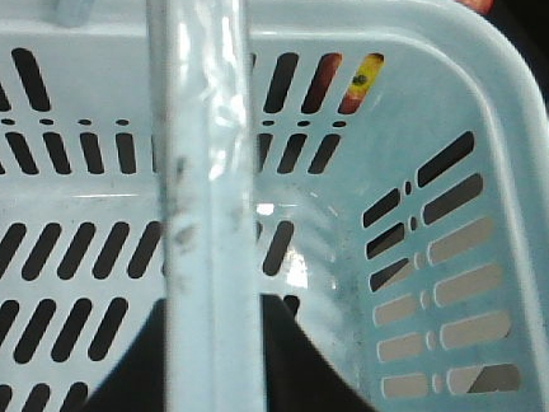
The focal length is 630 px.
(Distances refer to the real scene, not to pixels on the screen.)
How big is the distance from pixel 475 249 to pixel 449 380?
5.7 centimetres

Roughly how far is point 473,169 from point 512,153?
0.021m

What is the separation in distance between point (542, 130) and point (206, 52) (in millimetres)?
160

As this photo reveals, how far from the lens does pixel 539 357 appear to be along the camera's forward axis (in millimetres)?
207

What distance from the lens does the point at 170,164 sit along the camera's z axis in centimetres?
8.9

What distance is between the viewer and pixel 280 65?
0.255 m

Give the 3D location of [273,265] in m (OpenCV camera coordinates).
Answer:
(-0.001, 0.031, 0.336)

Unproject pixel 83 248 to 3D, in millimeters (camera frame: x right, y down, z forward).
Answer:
(-101, 23, 326)

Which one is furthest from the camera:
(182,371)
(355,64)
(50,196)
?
(50,196)

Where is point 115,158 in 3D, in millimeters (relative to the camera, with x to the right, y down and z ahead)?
(-79, -24, 306)

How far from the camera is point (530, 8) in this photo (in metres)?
0.595

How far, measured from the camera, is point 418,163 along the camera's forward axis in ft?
0.922

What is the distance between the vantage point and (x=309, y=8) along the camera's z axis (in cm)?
21.7

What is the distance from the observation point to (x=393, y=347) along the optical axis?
1.040 feet

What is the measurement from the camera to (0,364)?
11.95 inches

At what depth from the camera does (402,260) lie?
0.301 meters

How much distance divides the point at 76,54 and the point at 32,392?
0.575ft

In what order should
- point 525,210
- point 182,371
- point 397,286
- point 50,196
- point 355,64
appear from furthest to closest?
point 50,196, point 397,286, point 355,64, point 525,210, point 182,371

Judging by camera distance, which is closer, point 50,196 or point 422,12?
point 422,12

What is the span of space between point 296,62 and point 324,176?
0.097 metres

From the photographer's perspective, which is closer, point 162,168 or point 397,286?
point 162,168

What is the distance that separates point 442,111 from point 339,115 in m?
0.046

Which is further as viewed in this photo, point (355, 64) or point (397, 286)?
point (397, 286)
